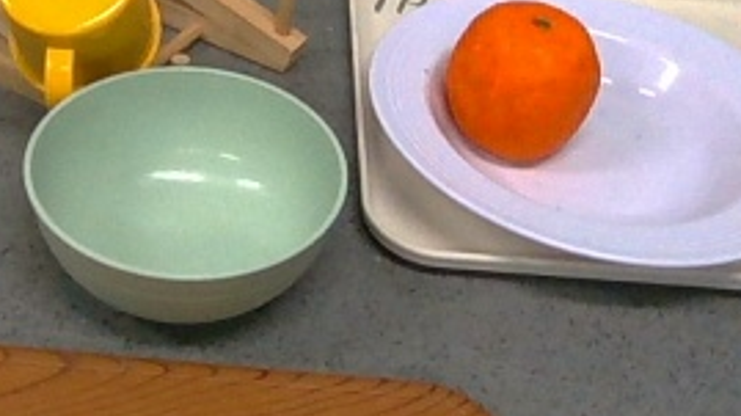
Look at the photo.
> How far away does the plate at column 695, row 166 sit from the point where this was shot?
Approximately 57.8 centimeters
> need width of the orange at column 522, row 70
Approximately 7.1 centimeters
